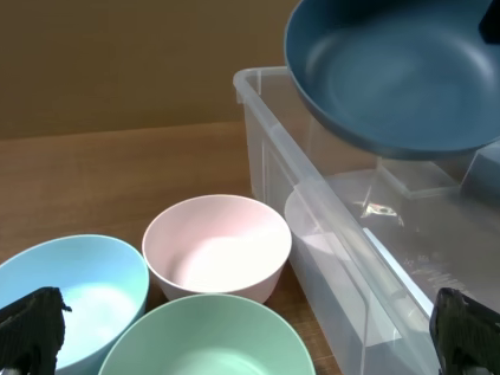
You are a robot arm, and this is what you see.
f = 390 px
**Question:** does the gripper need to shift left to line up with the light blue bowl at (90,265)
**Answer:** Yes.

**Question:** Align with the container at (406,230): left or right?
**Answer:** Right.

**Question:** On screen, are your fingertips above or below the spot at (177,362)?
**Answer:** Above.

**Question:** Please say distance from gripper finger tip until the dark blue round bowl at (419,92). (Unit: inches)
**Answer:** About 11.5 inches.

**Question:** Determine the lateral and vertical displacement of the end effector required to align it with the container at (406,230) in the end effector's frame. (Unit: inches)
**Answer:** Right by 6.2 inches, then down by 6.0 inches.

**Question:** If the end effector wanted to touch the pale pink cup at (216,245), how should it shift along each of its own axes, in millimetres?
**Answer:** Left by 31 millimetres, then down by 146 millimetres, then forward by 220 millimetres.

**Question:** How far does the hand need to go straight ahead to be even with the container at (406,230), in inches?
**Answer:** About 9.9 inches.

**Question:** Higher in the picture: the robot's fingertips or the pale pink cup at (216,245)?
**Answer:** The pale pink cup at (216,245).

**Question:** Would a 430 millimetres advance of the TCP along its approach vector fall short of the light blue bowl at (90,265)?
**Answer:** No.

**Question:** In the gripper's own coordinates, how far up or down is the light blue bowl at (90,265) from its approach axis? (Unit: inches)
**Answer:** Down by 5.3 inches.

